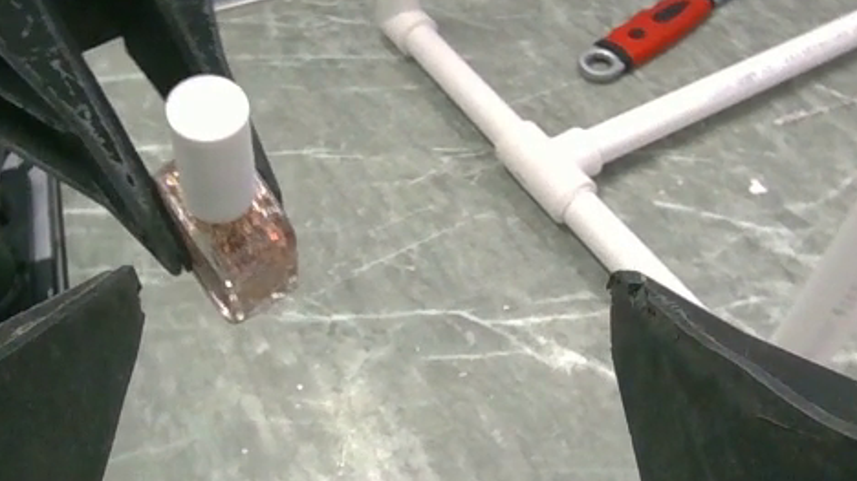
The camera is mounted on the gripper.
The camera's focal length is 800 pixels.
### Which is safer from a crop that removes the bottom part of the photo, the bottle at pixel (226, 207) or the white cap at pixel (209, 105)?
the white cap

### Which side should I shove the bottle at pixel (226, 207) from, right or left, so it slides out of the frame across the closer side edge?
right

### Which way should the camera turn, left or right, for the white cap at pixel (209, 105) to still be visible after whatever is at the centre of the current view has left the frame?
left

